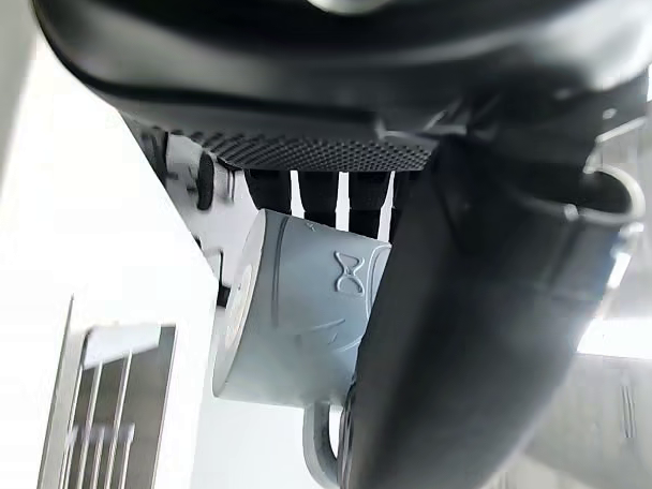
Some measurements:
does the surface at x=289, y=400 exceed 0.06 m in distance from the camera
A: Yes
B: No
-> A: Yes
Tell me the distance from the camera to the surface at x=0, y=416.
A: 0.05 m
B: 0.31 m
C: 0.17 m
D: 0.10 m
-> C: 0.17 m
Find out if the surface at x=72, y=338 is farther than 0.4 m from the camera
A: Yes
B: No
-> B: No
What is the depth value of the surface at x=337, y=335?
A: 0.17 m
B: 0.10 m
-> B: 0.10 m
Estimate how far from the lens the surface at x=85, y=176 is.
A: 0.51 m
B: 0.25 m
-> B: 0.25 m
